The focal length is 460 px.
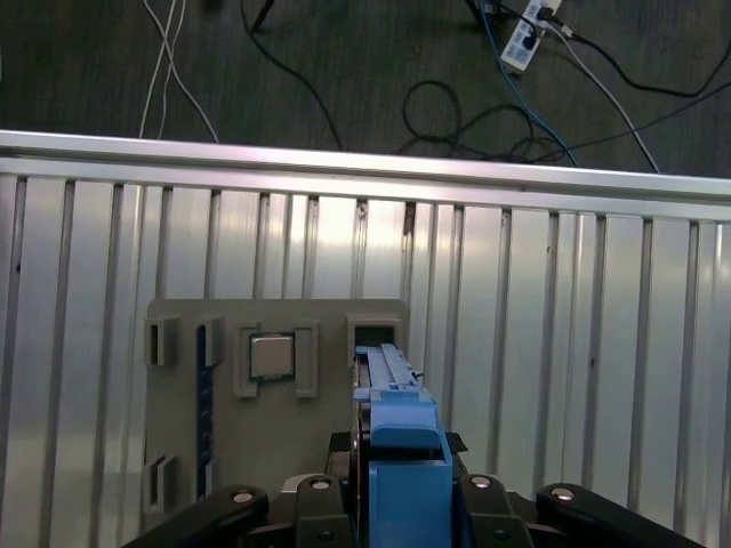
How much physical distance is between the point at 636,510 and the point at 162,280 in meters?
0.436

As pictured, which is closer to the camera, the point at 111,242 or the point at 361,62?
the point at 111,242

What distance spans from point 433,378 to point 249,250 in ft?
0.602

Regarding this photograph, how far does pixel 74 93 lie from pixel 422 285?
1.295m

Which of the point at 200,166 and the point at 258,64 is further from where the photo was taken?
the point at 258,64

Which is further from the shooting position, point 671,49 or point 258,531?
point 671,49

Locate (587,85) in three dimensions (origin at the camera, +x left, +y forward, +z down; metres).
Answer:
(-0.617, 1.232, -0.533)

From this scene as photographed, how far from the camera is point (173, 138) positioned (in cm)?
121.8

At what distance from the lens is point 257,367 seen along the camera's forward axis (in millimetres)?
350

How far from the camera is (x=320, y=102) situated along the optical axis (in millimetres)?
1221

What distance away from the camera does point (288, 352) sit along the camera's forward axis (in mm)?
354

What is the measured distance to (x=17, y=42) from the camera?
4.017 feet

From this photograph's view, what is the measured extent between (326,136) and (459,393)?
991 mm

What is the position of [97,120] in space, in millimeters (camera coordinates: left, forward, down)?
(720, 1219, -432)

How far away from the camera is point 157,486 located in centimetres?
34.2

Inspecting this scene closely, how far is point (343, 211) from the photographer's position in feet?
1.227

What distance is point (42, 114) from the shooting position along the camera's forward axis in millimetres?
1220

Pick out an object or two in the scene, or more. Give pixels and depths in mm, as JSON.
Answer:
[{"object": "disk", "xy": [403, 451], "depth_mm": 123}, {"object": "square chip", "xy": [271, 356], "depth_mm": 352}, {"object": "grey holder", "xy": [331, 324], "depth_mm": 361}]
